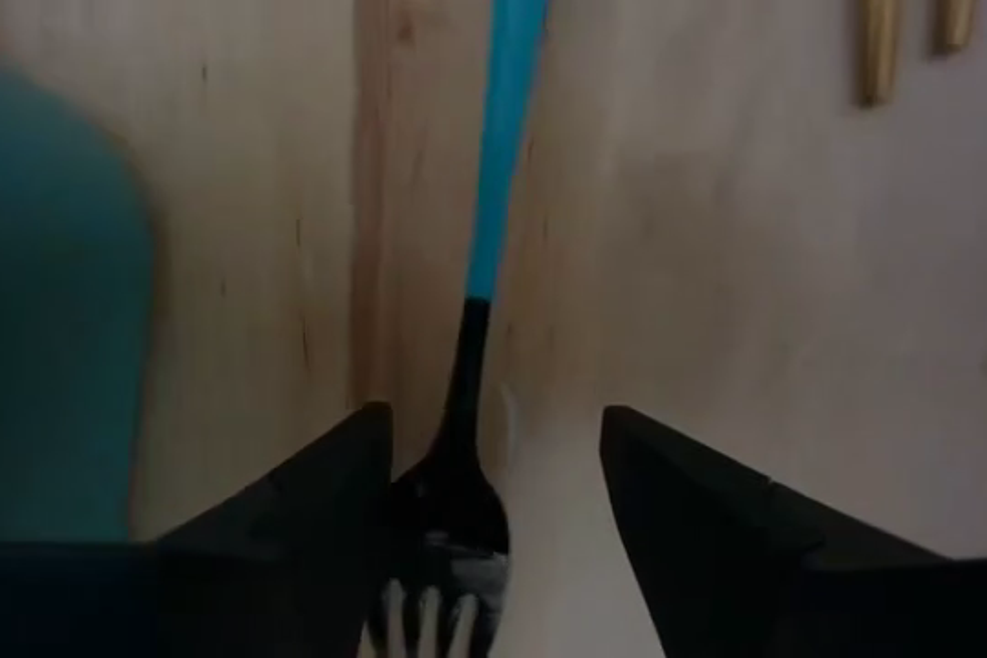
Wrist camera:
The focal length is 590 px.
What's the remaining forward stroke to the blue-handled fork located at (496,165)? 1.6 centimeters
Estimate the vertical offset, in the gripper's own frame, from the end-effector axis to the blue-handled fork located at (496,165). up 4.7 centimeters
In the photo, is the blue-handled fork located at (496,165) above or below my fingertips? above
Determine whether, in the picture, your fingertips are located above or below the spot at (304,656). above
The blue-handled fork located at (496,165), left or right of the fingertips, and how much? left 0.2 centimeters
